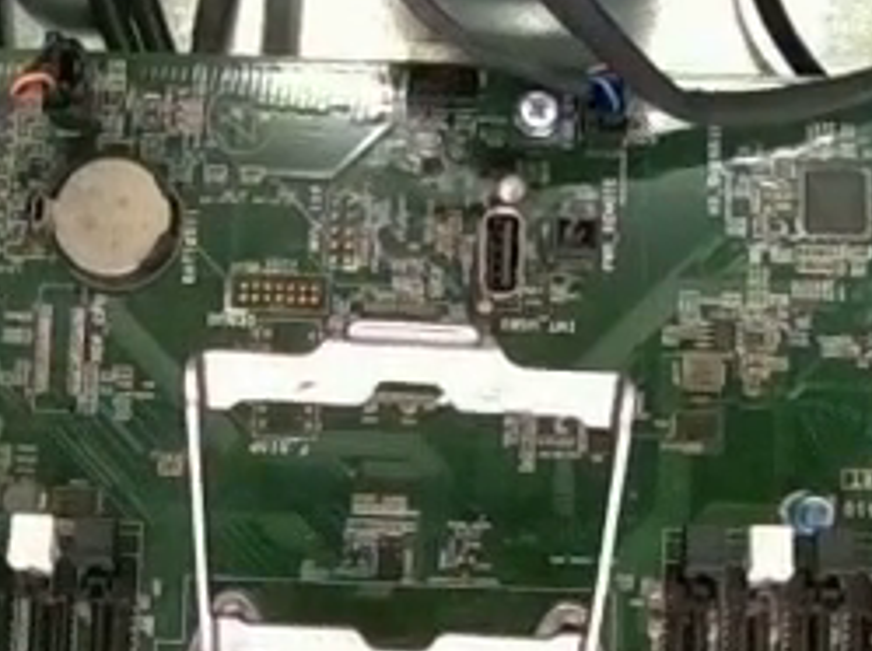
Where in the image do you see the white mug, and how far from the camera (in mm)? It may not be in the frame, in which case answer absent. absent
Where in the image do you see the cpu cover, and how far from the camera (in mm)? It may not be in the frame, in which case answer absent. (418, 383), 234 mm
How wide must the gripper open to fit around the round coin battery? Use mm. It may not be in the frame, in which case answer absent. around 22 mm
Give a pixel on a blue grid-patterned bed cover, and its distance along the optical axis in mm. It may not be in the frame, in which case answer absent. absent
